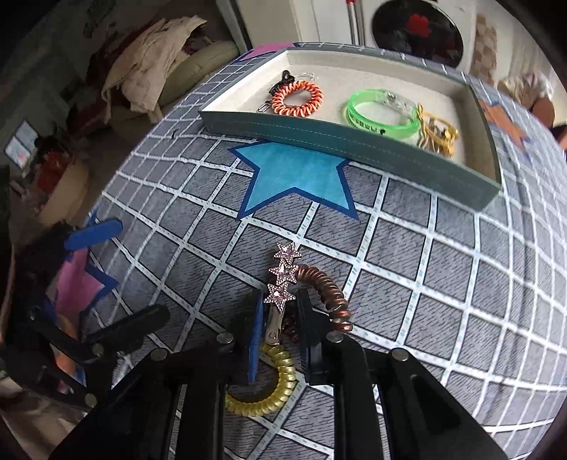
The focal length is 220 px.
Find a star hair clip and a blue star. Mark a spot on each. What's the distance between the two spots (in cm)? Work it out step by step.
Star hair clip: pixel (284, 272), depth ≈ 13.3 cm
Blue star: pixel (284, 170), depth ≈ 17.6 cm
Gap across the image ≈ 7.9 cm
Depth gap = 17.6 - 13.3 = 4.3 cm
Distance = sqrt(gap across the image^2 + depth gap^2) = sqrt(7.9^2 + 4.3^2) = 9.0 cm
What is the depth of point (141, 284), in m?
0.16
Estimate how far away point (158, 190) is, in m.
0.21
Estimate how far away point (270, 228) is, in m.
0.16
